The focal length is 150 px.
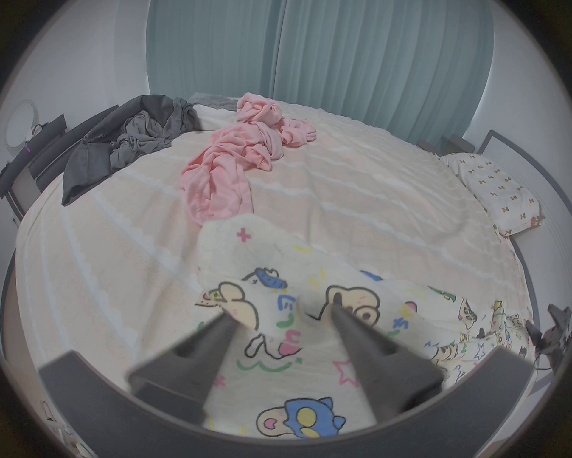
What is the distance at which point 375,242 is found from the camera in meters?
0.163

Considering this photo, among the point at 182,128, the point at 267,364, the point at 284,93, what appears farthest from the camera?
the point at 284,93

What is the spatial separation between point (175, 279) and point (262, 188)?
0.150m

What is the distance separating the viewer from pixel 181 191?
0.622 ft

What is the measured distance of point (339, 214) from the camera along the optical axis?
0.610 ft

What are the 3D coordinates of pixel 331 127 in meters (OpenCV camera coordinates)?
(0.168, -0.365, 0.484)

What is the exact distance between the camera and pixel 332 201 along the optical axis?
20.2cm

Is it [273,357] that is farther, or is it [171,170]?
[171,170]

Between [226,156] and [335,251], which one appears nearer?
[335,251]

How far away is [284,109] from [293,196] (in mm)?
682

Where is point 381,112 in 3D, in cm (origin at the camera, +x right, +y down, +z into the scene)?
(74.4, -89.8, 89.4)

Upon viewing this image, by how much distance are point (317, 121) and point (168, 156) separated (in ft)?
1.729

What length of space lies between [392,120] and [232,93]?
4.429 feet

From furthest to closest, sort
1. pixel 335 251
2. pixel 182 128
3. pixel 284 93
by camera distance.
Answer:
pixel 284 93 > pixel 182 128 > pixel 335 251

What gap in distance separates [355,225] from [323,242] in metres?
0.054

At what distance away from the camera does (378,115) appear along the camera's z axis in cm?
91.8

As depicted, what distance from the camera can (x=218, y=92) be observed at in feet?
3.439

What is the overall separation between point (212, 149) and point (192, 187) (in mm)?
82

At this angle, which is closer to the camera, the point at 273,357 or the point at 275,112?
the point at 273,357

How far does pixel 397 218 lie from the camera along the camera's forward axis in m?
0.200

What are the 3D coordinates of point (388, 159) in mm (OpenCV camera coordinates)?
(309, -210, 386)

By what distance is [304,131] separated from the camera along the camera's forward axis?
35.2 centimetres

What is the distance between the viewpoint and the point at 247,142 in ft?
0.735
